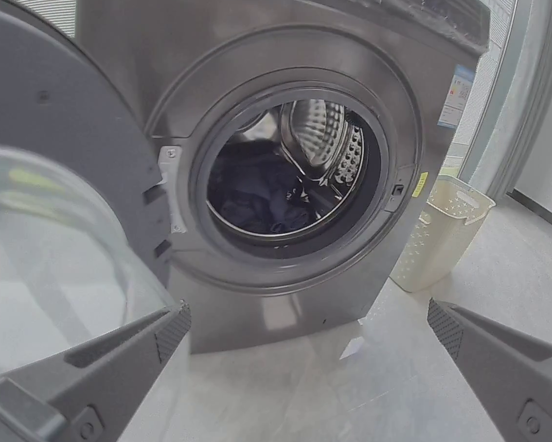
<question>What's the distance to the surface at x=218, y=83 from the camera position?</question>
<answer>252 mm</answer>
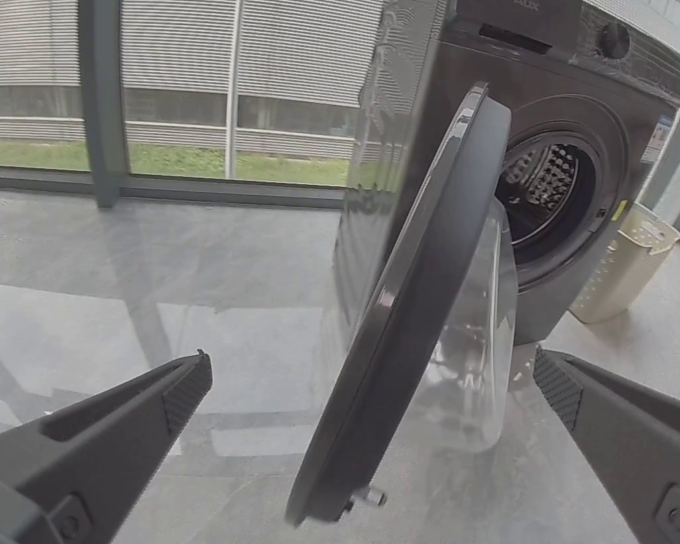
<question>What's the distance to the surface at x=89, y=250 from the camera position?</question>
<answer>941 mm</answer>
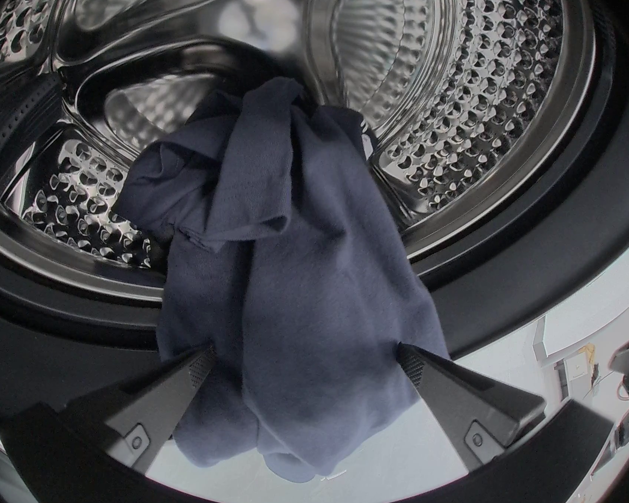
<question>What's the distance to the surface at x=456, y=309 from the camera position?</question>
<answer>109 mm</answer>
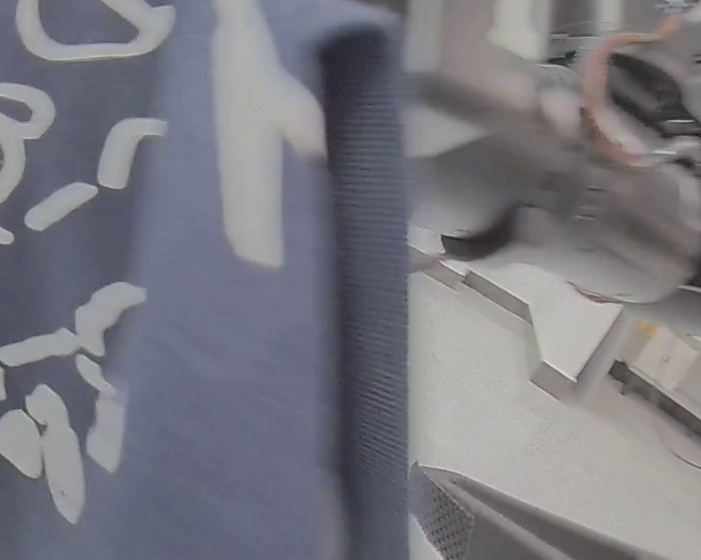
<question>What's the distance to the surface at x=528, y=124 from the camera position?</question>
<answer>106 mm</answer>
